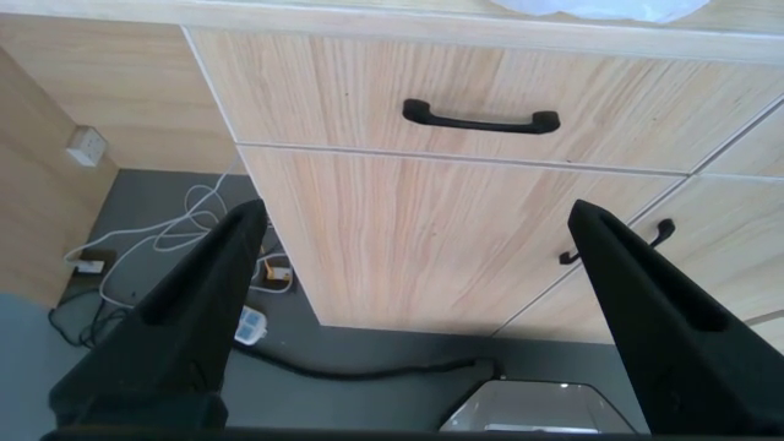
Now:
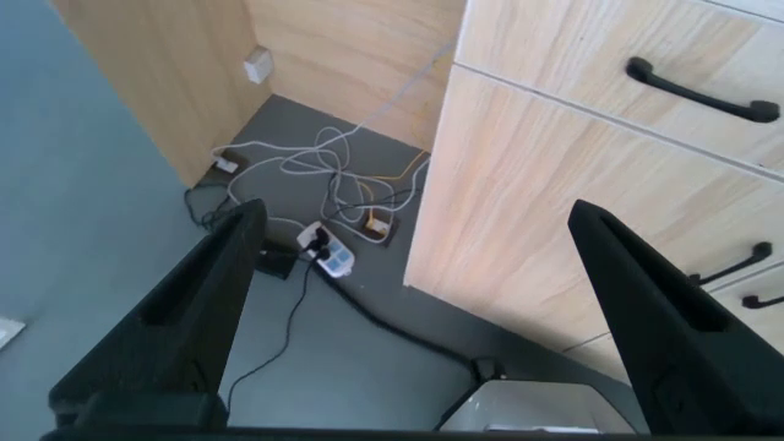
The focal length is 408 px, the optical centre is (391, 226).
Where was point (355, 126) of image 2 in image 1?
[221, 176]
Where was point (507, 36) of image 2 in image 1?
[272, 108]
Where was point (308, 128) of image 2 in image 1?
[172, 193]
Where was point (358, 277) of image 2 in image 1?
[275, 335]
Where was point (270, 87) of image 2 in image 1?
[113, 163]
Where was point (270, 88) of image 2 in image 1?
[114, 164]
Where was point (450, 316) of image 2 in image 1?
[379, 339]
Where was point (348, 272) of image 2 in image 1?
[264, 333]
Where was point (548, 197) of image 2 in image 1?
[404, 230]
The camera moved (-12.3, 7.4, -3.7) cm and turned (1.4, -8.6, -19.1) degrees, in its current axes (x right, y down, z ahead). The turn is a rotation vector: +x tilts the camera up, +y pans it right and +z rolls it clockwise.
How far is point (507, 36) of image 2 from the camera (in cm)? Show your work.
In image 1: (272, 108)
Lens distortion: small
With the camera's turn undone = (272, 108) rotated by (-1.4, 8.6, 19.1) degrees = (377, 100)
Shift in x = 377 - 507 = -130 px
Pixels from centre = 377 - 391 = -14 px
Depth = (focal length * move right - pixels from centre * move ahead) / shift = (408 * (-12.3) - (-14) * (-3.7)) / (-130) = (-5018.4 - 51.8) / (-130) = -5070.2 / (-130) = 39.0 cm
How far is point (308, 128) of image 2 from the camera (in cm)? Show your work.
In image 1: (172, 193)
Lens distortion: small
With the camera's turn undone = (172, 193) rotated by (-1.4, 8.6, 19.1) degrees = (264, 149)
Shift in x = 264 - 308 = -44 px
Pixels from centre = 264 - 391 = -127 px
Depth = (focal length * move right - pixels from centre * move ahead) / shift = (408 * (-12.3) - (-127) * (-3.7)) / (-44) = (-5018.4 - 469.9) / (-44) = -5488.3 / (-44) = 124.7 cm
